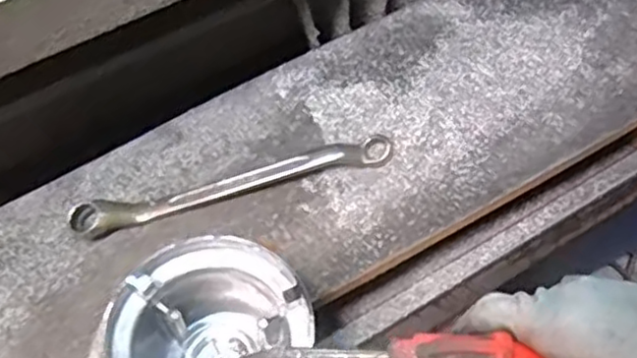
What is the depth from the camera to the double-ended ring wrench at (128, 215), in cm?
46.9
